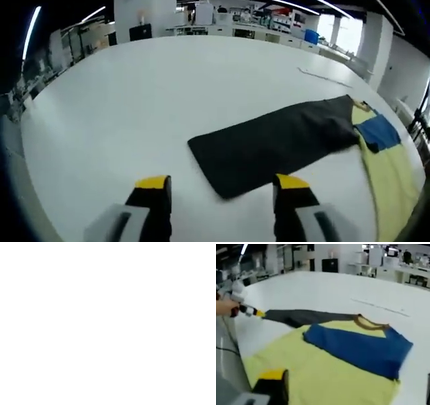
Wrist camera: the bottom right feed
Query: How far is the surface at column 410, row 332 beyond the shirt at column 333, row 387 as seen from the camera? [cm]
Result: 10.7 cm
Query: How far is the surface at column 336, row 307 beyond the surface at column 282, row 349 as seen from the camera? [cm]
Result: 20.8 cm
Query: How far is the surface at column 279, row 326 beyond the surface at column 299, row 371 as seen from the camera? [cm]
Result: 18.8 cm
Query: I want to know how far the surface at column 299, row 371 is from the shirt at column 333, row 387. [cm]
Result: 9.3 cm
